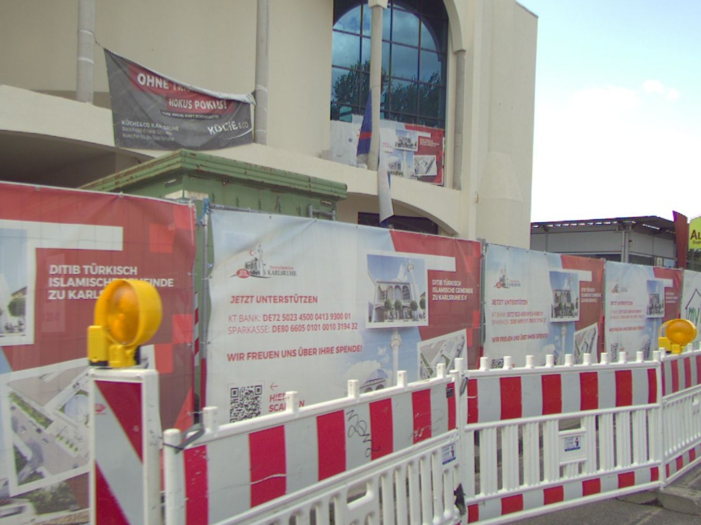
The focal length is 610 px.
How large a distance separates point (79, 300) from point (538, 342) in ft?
18.1

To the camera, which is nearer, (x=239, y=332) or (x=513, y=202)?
(x=239, y=332)

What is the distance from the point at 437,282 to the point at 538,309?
214 centimetres

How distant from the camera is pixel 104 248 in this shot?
10.8ft

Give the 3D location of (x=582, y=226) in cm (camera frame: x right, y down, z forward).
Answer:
(1163, -172, 3274)

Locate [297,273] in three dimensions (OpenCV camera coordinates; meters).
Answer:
(-0.39, 0.08, 4.37)

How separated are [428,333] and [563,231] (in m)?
29.7

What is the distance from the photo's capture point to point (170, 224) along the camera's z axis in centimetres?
356

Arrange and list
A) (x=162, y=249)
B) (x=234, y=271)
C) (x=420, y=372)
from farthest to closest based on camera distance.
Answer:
(x=420, y=372), (x=234, y=271), (x=162, y=249)

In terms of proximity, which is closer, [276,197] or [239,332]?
[239,332]

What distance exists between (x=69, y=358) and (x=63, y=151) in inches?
428

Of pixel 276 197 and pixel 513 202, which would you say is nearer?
pixel 276 197

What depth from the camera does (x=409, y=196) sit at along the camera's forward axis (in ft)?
58.5

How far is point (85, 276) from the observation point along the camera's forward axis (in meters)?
3.22

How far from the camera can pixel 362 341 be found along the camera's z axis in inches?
191

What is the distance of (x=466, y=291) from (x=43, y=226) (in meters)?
4.13

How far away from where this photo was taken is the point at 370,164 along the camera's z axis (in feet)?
55.1

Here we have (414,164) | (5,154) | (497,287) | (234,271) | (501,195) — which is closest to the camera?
(234,271)

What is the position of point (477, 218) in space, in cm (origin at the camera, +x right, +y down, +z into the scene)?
(425, -141, 2155)

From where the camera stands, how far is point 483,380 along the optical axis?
20.9ft

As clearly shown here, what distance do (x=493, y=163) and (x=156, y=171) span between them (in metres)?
17.6

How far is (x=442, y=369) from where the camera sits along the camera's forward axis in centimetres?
574

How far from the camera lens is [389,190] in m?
16.7
